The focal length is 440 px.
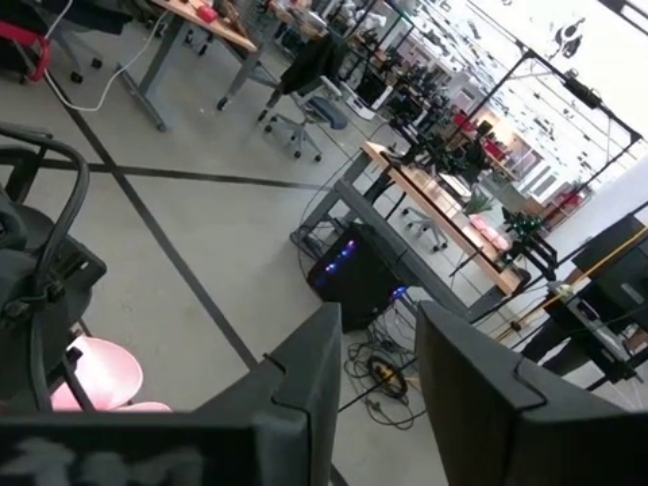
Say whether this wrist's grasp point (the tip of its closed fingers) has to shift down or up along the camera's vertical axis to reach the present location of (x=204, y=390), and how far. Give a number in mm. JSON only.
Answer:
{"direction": "down", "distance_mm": 547}

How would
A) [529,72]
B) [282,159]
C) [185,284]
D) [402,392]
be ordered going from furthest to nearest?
[282,159]
[529,72]
[402,392]
[185,284]

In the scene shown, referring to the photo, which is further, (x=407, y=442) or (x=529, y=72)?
(x=529, y=72)

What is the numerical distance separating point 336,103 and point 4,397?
4502 millimetres

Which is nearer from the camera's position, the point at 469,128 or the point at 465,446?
the point at 465,446

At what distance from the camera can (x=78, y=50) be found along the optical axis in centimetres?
293.9

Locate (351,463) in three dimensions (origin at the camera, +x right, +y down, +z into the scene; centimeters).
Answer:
(12.1, 95.6, 187.4)

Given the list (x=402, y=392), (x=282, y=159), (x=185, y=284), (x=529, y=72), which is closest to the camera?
(x=185, y=284)

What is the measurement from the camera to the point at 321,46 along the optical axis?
3865 millimetres

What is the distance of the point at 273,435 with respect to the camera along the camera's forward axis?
40 millimetres

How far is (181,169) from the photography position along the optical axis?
9.034 ft

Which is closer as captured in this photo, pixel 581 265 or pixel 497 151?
pixel 581 265

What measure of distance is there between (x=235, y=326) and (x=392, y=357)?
110.7cm

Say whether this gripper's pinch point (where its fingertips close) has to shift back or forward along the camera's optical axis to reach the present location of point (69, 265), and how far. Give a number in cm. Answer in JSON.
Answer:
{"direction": "forward", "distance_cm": 23.5}

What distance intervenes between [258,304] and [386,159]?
1144mm

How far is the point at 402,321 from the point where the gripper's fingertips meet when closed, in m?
2.693

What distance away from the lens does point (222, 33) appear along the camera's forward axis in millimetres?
2616

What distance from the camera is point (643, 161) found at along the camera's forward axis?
2.744 metres

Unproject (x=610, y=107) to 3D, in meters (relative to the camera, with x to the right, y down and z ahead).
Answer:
(1.843, -0.871, 2.741)

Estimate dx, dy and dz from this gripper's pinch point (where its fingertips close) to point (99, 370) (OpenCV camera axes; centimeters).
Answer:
(-25.5, 11.8, 36.4)

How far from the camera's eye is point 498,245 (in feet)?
9.069

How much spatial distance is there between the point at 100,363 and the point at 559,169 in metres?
3.129

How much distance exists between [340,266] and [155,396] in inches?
52.98

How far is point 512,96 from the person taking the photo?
302.0 cm

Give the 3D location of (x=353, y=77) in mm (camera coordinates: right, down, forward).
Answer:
(289, -1629, 4302)

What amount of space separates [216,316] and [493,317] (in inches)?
65.74

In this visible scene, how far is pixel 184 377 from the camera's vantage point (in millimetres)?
1663
